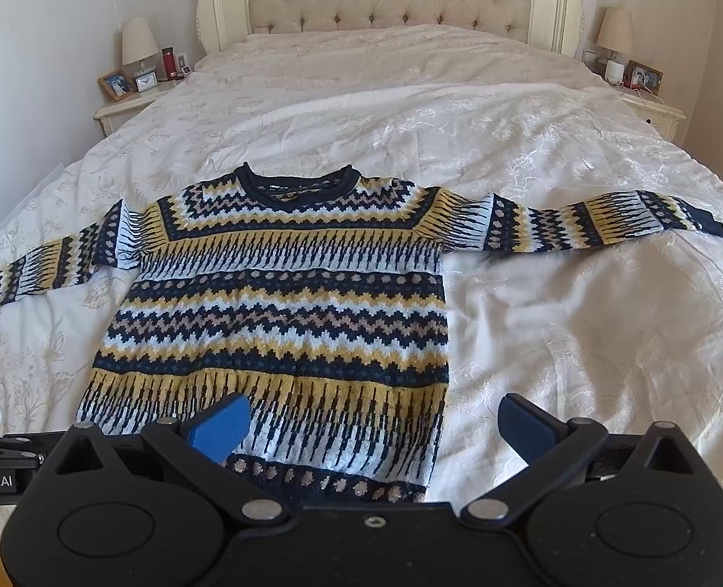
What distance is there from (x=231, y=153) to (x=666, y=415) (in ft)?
2.427

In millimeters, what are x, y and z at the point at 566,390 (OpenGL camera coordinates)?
(182, -85, -298)

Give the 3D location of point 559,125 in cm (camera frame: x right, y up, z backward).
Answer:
(45.7, 40.1, -74.8)

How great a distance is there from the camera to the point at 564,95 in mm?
917

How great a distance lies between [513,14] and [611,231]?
155.5 centimetres

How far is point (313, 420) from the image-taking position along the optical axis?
1.008 ft

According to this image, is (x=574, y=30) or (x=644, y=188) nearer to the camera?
(x=644, y=188)

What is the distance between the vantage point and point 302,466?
273mm

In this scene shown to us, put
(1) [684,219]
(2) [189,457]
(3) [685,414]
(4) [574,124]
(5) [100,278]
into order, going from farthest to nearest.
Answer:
(4) [574,124]
(5) [100,278]
(1) [684,219]
(3) [685,414]
(2) [189,457]

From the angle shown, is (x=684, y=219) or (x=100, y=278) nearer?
(x=684, y=219)

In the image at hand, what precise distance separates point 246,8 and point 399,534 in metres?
1.983

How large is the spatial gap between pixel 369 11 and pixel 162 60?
41.53 inches

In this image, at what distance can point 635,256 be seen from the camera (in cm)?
35.4

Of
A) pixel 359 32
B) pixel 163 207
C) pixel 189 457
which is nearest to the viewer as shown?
pixel 189 457

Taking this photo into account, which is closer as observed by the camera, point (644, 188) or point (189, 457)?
point (189, 457)

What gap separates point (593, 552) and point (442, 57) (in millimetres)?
1401

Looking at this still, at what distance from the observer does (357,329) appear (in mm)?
364

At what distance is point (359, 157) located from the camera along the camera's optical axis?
612 mm

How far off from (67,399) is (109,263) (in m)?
0.195

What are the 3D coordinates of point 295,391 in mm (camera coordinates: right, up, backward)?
(-59, -86, -329)

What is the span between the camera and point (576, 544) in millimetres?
41

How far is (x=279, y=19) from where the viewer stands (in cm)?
140.4

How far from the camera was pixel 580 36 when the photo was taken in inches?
51.39
